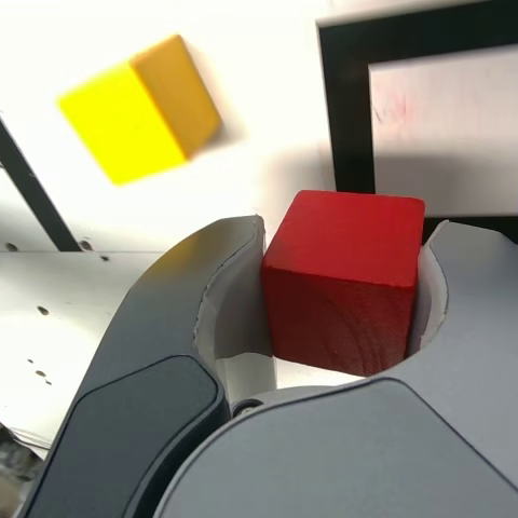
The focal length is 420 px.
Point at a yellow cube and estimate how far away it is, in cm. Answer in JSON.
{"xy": [146, 113], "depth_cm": 15.1}
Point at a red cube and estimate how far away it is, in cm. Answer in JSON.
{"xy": [338, 321], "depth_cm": 10.9}
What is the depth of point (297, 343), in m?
0.119
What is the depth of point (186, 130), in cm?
16.3
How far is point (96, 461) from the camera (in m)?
0.061
